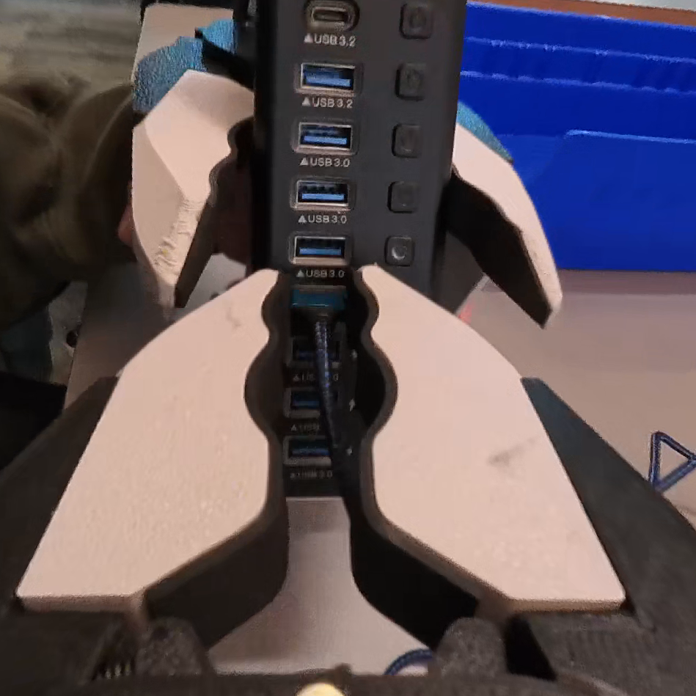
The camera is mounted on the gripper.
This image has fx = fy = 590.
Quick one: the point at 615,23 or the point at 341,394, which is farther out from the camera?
The point at 615,23.
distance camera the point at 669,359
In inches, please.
14.0 inches.
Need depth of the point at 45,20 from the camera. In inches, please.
91.2 inches.
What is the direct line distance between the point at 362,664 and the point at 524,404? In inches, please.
6.3 inches.
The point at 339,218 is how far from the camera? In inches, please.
5.3 inches.
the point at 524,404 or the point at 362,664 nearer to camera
The point at 524,404.
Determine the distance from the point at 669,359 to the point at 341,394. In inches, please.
11.1 inches.
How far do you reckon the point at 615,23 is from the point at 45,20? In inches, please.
103.0 inches.
